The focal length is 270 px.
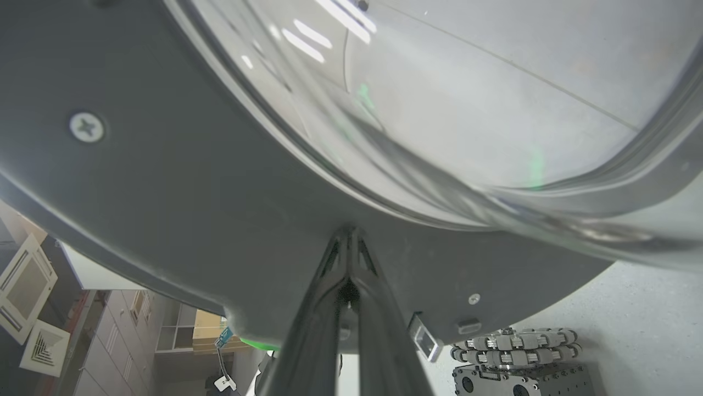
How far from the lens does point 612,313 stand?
393 millimetres

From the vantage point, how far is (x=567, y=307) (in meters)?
0.45

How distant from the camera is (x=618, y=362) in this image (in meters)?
0.37

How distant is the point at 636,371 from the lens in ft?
1.15

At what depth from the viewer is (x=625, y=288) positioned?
1.267 feet

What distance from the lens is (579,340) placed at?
42.1cm

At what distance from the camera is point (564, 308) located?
457mm

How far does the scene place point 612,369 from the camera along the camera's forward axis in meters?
0.38
